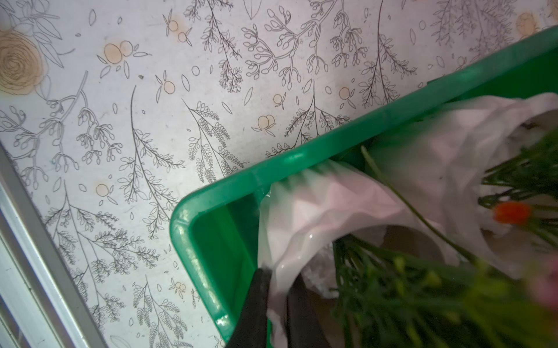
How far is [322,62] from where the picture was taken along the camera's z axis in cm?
15.4

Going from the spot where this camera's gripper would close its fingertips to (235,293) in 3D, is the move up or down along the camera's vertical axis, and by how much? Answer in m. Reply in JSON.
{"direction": "down", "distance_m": 0.022}

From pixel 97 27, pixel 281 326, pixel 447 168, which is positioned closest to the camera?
pixel 281 326

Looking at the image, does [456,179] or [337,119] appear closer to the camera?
[456,179]

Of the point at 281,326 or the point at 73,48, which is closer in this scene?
the point at 281,326

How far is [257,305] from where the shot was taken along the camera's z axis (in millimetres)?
70

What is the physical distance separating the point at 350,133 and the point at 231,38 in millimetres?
113

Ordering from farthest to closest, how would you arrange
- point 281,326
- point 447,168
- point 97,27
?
point 97,27 > point 447,168 > point 281,326

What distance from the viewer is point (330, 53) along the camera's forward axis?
15.4 cm

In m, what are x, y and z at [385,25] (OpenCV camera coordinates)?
(0.087, -0.108, 0.155)

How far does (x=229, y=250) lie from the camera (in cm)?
13.5

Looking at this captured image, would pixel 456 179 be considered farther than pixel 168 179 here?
No

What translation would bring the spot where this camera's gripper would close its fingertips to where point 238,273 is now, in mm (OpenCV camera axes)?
(-26, 15, 39)

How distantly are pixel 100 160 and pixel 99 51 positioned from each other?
73mm

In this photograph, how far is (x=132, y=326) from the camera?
0.547ft

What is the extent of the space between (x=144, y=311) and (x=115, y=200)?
0.092 meters

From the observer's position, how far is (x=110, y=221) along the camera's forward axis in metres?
0.154

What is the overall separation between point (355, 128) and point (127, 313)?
0.222 meters

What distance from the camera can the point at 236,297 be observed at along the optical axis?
0.121 meters

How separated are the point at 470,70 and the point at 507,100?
0.025 meters

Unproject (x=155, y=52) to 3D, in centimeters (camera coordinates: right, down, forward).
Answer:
(-8.7, -8.0, 14.2)

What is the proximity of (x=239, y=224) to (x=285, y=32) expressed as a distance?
0.146m

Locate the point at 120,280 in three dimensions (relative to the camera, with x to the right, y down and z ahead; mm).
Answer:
(-128, 85, 161)

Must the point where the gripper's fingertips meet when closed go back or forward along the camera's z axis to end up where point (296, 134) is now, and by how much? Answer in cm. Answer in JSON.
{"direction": "forward", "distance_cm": 6.4}

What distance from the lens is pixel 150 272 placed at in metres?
0.162

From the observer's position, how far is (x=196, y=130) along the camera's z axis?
151 mm

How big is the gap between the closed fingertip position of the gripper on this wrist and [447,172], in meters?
0.101
